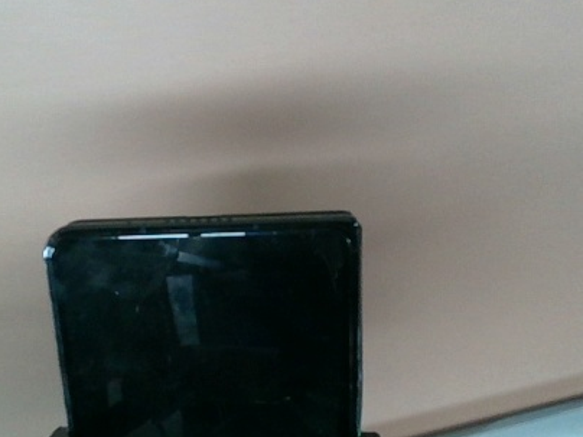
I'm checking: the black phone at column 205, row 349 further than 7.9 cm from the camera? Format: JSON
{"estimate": true}
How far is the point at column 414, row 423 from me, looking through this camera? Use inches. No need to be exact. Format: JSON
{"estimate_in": 14}
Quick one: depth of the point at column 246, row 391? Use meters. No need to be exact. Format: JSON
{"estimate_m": 0.13}
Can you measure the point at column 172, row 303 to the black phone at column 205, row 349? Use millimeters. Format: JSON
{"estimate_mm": 13}
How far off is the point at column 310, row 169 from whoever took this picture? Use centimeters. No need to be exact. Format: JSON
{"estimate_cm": 28}
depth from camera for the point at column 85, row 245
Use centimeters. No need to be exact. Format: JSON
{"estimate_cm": 12}
